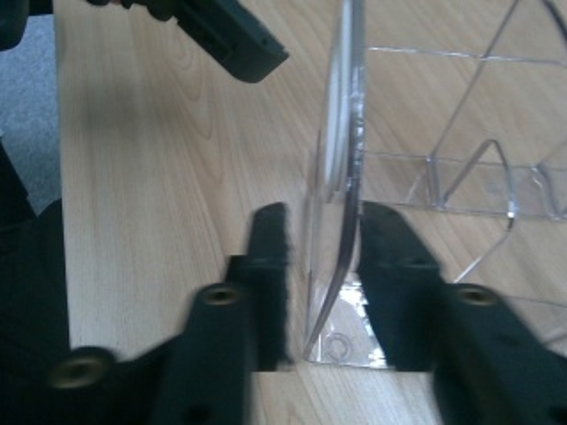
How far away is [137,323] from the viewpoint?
0.21m

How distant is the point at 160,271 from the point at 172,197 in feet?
0.17

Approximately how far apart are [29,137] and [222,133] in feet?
3.39

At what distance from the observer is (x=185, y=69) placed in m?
0.31

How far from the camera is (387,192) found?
256 millimetres

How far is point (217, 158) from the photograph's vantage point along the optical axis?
0.27m

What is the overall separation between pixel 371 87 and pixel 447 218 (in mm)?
125

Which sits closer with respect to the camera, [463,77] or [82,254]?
[82,254]

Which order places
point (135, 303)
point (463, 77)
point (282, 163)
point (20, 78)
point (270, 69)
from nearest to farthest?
point (270, 69), point (135, 303), point (282, 163), point (463, 77), point (20, 78)

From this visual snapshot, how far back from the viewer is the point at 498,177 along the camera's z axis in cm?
26.3

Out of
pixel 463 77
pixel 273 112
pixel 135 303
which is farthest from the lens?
pixel 463 77

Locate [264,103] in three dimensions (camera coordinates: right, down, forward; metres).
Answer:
(-0.014, -0.083, 0.295)

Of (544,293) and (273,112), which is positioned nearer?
(544,293)

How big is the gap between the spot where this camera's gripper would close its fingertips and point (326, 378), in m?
0.12

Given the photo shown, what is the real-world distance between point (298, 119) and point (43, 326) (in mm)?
245

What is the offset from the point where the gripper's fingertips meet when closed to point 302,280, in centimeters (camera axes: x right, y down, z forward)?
(0.0, 3.3, 11.2)

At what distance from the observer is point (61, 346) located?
0.28 m

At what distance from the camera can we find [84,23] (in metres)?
0.34

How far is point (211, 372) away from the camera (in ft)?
0.18

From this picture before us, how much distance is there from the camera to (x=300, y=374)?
19.8 cm

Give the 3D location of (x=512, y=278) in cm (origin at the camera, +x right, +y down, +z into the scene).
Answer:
(13.7, 4.0, 22.6)

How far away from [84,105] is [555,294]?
0.34m

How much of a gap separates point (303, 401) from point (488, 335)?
0.15 m

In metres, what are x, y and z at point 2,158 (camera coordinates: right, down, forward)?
(-0.298, -0.057, 0.411)

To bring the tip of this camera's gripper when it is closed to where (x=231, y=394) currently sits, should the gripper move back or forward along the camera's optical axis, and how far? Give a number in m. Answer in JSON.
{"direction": "back", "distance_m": 0.060}

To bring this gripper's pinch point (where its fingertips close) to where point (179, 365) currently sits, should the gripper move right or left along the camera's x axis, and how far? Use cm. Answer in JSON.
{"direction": "left", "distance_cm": 2.6}
